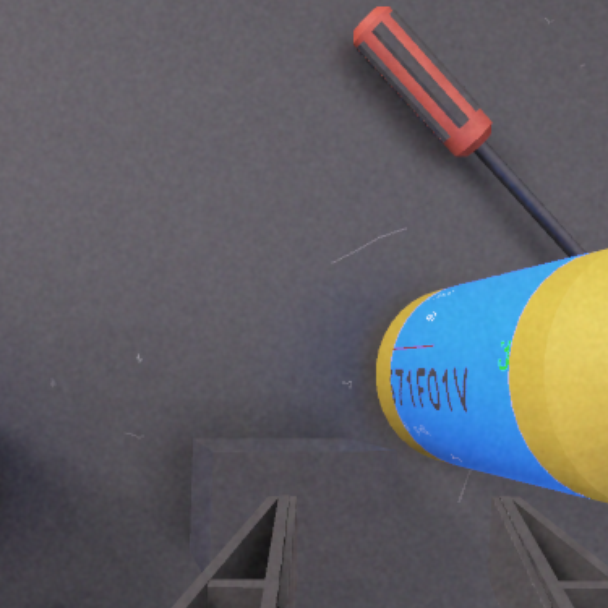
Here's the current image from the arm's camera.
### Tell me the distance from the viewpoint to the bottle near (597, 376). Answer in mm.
About 166 mm.

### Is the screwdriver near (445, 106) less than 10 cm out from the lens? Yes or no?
no

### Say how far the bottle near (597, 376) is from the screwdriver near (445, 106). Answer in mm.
About 142 mm.

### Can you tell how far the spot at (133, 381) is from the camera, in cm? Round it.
Around 26 cm.

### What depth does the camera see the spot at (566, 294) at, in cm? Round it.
It's roughly 18 cm from the lens.

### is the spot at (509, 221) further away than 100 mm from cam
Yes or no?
yes

